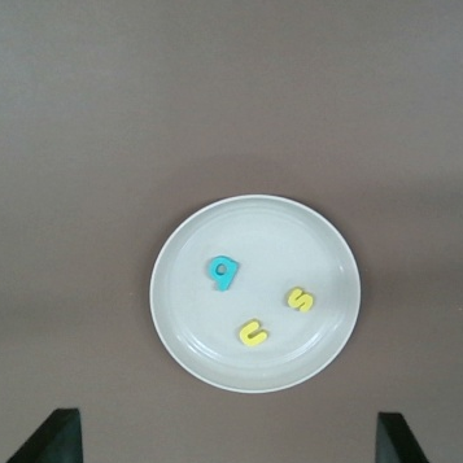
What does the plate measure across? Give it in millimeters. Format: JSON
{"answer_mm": 197}
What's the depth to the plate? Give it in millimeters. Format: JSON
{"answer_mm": 490}
